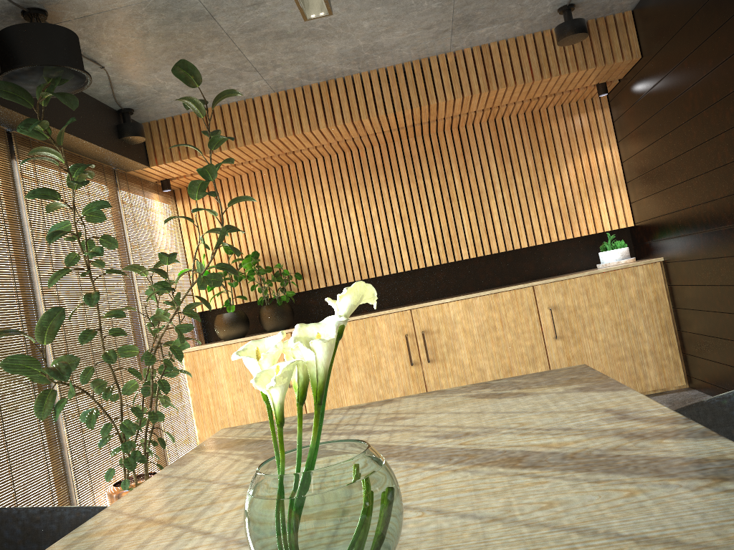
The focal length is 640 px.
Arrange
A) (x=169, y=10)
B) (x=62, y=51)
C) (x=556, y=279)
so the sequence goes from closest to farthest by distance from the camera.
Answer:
(x=62, y=51) → (x=169, y=10) → (x=556, y=279)

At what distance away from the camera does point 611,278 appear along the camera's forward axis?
6148 millimetres

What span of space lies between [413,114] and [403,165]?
973 mm

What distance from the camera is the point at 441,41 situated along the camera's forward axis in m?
5.53

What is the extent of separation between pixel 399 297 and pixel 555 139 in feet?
7.90

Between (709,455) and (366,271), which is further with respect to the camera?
(366,271)

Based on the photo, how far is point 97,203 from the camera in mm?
4090

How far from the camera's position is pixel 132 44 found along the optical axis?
4.45 meters

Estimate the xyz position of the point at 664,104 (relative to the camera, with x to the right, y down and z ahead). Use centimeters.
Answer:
(251, -144, 536)

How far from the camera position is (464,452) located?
190 cm

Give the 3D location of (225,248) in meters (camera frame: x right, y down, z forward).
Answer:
(-1.53, -0.28, 6.89)

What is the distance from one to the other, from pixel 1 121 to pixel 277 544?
4.22m

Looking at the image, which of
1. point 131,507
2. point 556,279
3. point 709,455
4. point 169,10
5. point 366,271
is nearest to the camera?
point 709,455

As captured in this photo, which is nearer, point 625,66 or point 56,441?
point 56,441

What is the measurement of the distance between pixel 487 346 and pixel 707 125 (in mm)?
2731

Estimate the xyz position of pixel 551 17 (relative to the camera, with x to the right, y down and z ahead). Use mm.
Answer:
(1585, -2212, 5457)

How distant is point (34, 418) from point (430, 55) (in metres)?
4.35

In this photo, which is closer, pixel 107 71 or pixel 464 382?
pixel 107 71

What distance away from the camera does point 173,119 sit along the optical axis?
20.0ft

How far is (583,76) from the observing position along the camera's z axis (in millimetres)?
5874

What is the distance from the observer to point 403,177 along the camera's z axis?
6.98 m

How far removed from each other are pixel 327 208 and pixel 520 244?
7.07ft

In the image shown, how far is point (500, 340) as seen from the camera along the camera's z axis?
625cm
